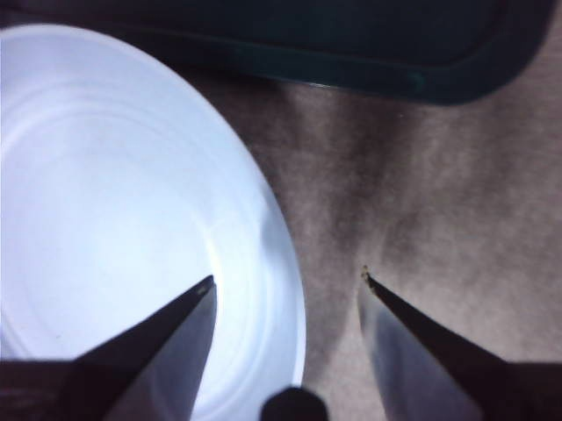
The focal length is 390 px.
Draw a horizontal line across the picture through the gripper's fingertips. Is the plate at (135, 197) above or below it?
Above
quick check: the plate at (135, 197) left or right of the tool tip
Left
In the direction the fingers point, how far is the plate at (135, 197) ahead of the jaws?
About 1.7 inches
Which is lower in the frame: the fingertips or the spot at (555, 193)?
The fingertips
